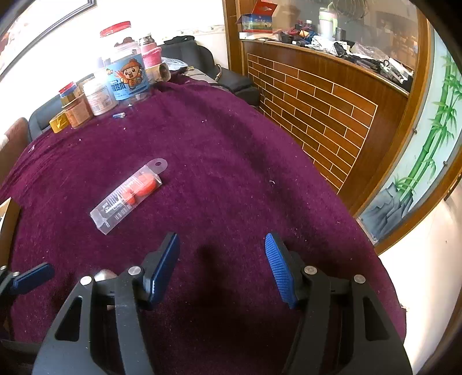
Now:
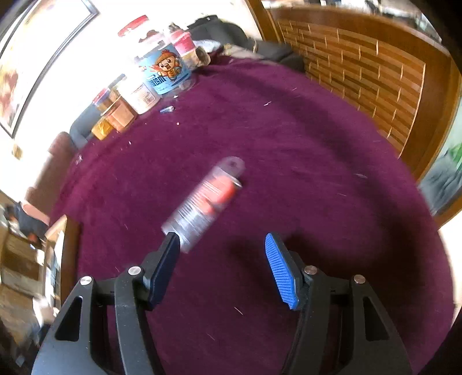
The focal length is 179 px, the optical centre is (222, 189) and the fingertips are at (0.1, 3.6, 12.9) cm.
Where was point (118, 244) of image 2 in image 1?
[51, 228]
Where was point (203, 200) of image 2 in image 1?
[128, 191]
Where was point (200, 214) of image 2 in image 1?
[123, 203]
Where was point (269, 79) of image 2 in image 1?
[213, 101]
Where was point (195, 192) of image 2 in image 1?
[123, 184]
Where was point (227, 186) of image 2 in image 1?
[150, 181]
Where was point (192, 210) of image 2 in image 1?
[117, 199]
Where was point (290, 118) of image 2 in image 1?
[220, 134]
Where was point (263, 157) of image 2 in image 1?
[187, 163]
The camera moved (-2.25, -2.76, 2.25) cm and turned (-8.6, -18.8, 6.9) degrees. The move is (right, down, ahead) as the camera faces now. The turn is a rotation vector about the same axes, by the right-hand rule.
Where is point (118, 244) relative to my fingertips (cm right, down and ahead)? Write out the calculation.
In image 1: (51, 228)
Lens distortion: too large to triangulate
Estimated depth ≈ 21.1 cm
Right of the camera ≈ -14.6 cm
Down from the camera ≈ 7.7 cm
Offset = (right, down, depth) − fingertips = (-14.6, 7.7, 21.1) − (0.1, 3.6, 12.9) = (-14.7, 4.1, 8.2) cm
Between the fingers? no
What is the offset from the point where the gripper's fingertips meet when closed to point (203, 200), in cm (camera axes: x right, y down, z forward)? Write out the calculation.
In image 1: (128, 191)
Lens distortion: large, but it has little effect on this depth
With the camera's turn undone = (128, 191) rotated by (8.6, 18.8, -6.9) degrees = (193, 172)
Shift in y = 172 − 200 = -28 px
Pixels from centre = 172 − 189 = -17 px
Depth = (focal length × move down − pixels from centre × move ahead) / shift = (179 × (-2.76) − (-17) × 2.25) / (-28) = (-494.04 − (-38.25)) / (-28) = -455.79 / (-28) = 16.3 cm
Right of the camera = (x − centre x) × depth / focal length = (203 − 222) × 16.3 / 179 = -1.7 cm
Down from the camera = (y − centre y) × depth / focal length = (200 − 189) × 16.3 / 179 = 1.0 cm
Offset = (right, down, depth) − fingertips = (-1.7, 1.0, 16.3) − (0.1, 3.6, 12.9) = (-1.8, -2.6, 3.4) cm
Between the fingers? no
